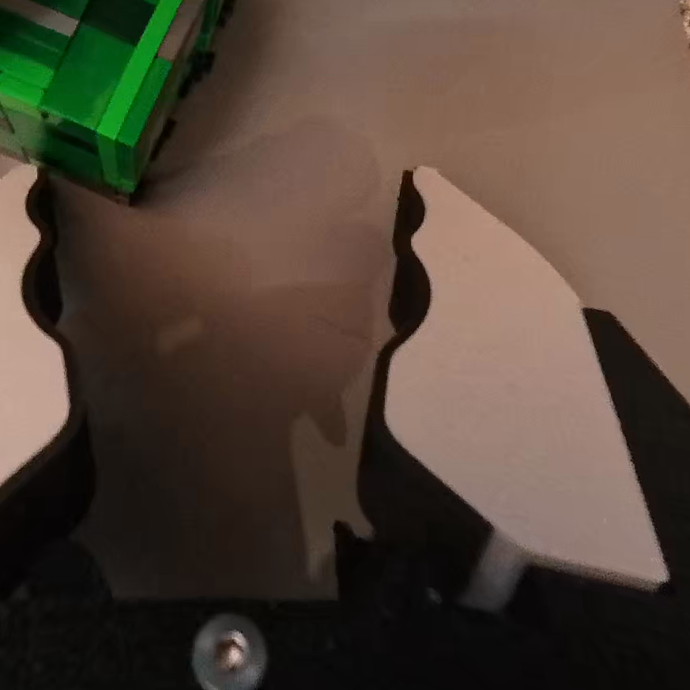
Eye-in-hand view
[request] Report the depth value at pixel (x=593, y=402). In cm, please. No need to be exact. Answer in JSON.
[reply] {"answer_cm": 9}
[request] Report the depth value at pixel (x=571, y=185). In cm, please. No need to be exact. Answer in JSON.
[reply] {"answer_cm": 18}
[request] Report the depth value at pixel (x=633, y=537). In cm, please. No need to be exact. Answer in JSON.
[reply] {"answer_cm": 7}
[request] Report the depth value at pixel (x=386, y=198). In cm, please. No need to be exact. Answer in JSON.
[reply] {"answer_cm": 16}
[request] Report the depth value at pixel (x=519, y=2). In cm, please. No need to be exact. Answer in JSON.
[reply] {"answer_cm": 17}
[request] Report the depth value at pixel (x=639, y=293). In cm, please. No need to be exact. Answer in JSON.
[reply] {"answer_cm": 18}
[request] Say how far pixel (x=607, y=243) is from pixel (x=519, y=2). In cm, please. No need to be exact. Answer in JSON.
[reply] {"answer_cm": 7}
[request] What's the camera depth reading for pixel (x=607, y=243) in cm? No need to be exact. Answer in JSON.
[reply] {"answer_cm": 18}
